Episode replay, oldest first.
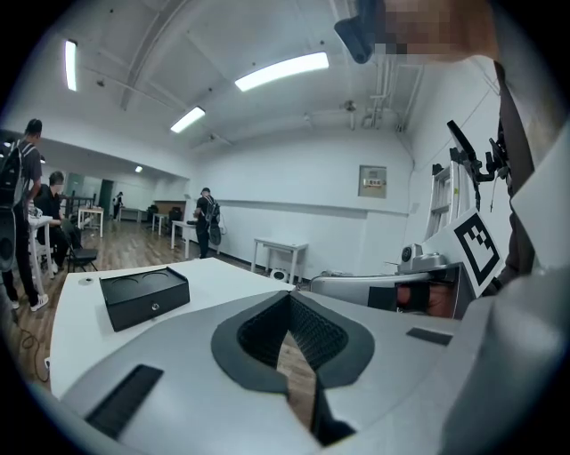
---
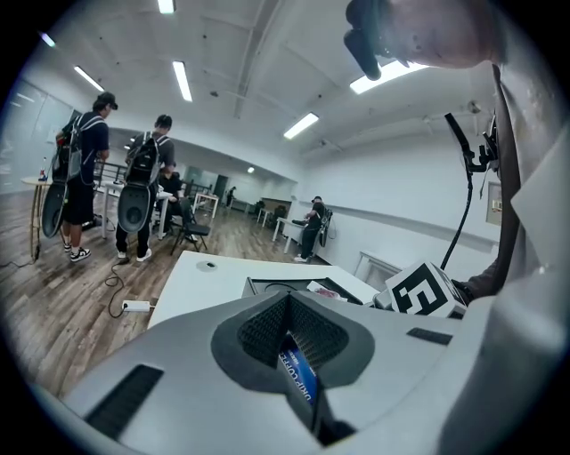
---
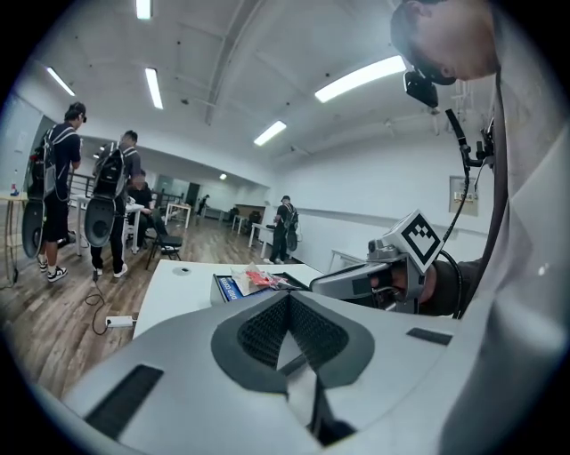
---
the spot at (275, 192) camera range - 4.7 m
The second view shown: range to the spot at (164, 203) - 1.6 m
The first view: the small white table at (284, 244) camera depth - 2.0 m
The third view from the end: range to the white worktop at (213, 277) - 0.6 m
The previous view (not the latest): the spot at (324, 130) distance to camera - 2.9 m
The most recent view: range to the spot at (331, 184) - 2.9 m
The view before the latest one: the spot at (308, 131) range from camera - 3.2 m
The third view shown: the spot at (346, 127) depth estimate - 2.3 m
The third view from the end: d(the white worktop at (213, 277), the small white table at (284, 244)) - 1.5 m
